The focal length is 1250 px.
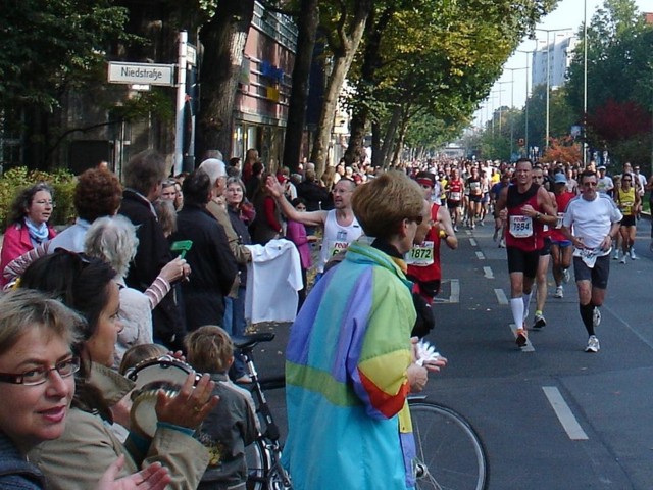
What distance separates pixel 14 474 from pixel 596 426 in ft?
23.2

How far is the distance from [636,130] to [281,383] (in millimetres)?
61234

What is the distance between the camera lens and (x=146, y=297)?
19.1ft

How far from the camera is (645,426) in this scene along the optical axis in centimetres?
880

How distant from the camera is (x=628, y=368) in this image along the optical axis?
11.2 meters

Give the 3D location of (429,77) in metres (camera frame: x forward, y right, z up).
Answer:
(52.06, 4.27, 6.99)

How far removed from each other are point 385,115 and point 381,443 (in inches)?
1566

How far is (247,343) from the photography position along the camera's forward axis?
655 cm

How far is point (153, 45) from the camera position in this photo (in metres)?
29.0

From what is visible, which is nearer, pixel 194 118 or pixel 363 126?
pixel 194 118

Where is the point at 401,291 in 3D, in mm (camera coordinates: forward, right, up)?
(4125, 248, -153)

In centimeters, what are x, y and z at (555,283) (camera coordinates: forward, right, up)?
(1883, 345, -58)

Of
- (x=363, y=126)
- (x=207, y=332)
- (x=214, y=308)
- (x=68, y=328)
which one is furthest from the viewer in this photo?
(x=363, y=126)

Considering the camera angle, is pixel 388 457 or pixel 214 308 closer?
pixel 388 457

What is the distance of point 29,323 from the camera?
8.05 feet

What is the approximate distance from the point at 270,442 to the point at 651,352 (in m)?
6.55

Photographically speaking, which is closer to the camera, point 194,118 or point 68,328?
point 68,328

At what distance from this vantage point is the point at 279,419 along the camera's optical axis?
9039 mm

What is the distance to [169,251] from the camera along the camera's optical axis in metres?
7.56

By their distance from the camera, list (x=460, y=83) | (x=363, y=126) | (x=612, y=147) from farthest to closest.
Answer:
(x=612, y=147)
(x=460, y=83)
(x=363, y=126)

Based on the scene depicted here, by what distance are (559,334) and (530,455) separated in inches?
224

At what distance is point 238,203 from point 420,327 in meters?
4.56

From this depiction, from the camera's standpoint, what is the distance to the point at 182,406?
3.09 metres
